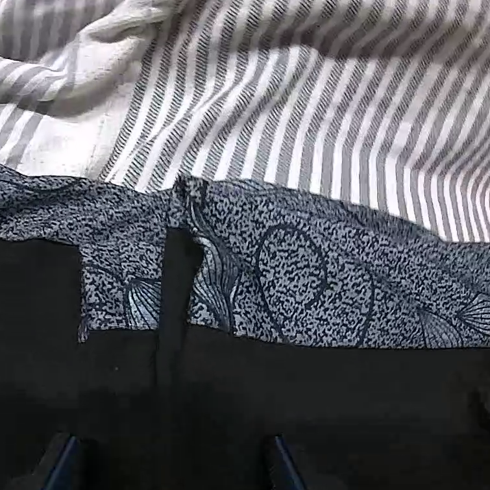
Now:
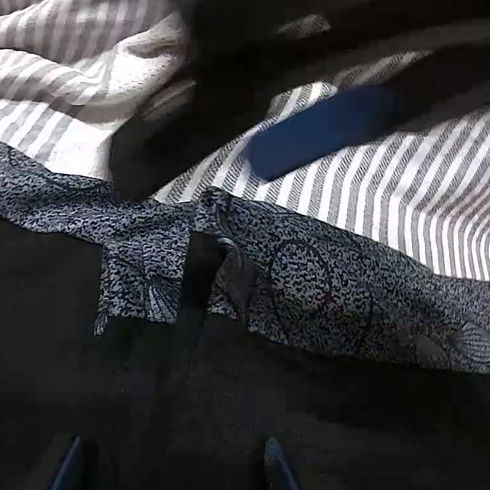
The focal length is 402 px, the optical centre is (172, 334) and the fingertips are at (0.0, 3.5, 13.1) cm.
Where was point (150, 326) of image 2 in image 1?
[134, 332]
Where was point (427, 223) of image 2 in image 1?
[427, 183]
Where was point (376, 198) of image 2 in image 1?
[371, 161]
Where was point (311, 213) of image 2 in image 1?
[302, 184]
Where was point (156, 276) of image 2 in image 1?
[135, 279]
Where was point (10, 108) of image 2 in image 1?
out of view
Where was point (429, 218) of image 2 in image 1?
[429, 177]
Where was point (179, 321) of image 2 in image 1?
[163, 327]
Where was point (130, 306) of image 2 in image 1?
[109, 317]
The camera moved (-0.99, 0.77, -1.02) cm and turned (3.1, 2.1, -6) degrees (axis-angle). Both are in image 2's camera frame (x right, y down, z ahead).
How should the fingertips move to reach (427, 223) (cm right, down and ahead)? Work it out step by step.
In image 1: (427, 183)
Lens distortion: too large to triangulate
Depth by eye ≈ 24.5 cm
Right of the camera ≈ 18.8 cm
Down from the camera ≈ -8.2 cm
Offset = (right, down, depth) - fingertips = (18.8, -8.2, 24.5) - (0.0, 3.5, 13.1) = (18.8, -11.7, 11.4) cm
Is that point where the fingertips would close? no
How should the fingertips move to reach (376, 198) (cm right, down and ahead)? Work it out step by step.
In image 1: (371, 161)
Lens distortion: too large to triangulate
Depth by eye ≈ 23.8 cm
Right of the camera ≈ 13.9 cm
Down from the camera ≈ -9.4 cm
Offset = (right, down, depth) - fingertips = (13.9, -9.4, 23.8) - (0.0, 3.5, 13.1) = (13.9, -12.9, 10.7) cm
Is that point where the fingertips would close? no
